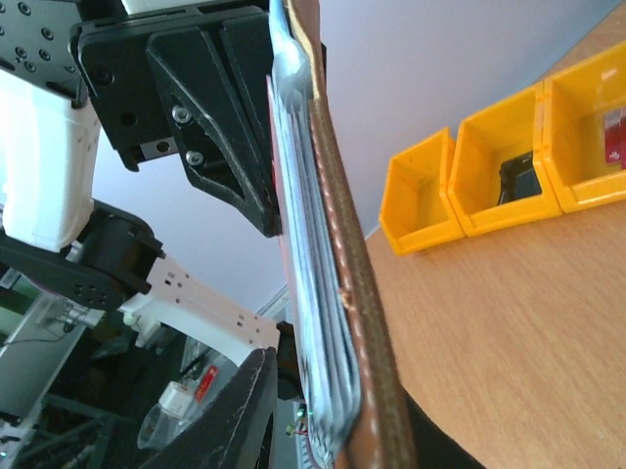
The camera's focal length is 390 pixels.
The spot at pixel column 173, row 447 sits 5.3 cm from the camera.
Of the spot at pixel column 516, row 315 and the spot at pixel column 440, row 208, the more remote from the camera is the spot at pixel column 440, row 208.
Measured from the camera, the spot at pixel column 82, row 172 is 31.2 cm away.
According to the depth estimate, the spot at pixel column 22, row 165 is 29.5 cm from the camera.
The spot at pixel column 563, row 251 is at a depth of 43.2 cm.
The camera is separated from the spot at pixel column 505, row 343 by 42.9 cm.
